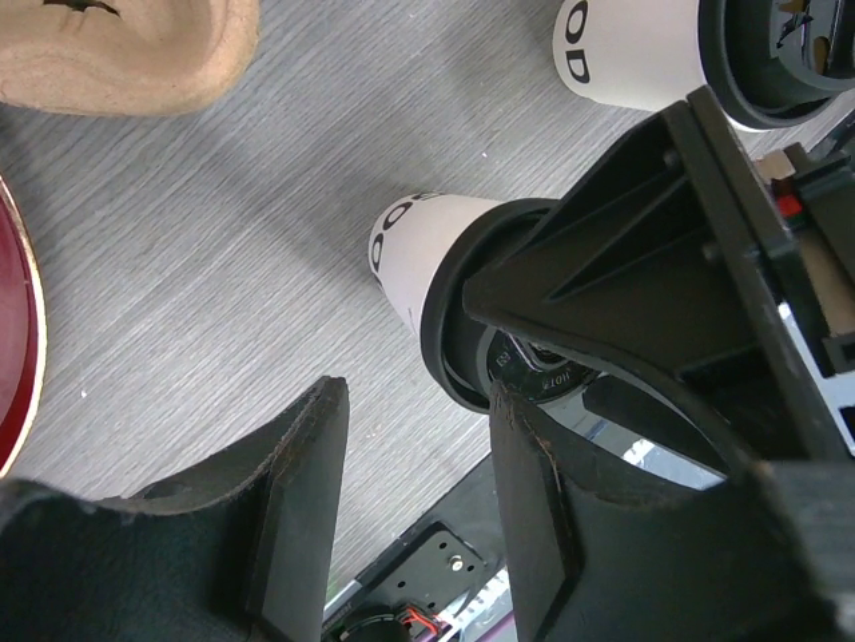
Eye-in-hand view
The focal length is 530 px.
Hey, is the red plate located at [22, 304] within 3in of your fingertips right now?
no
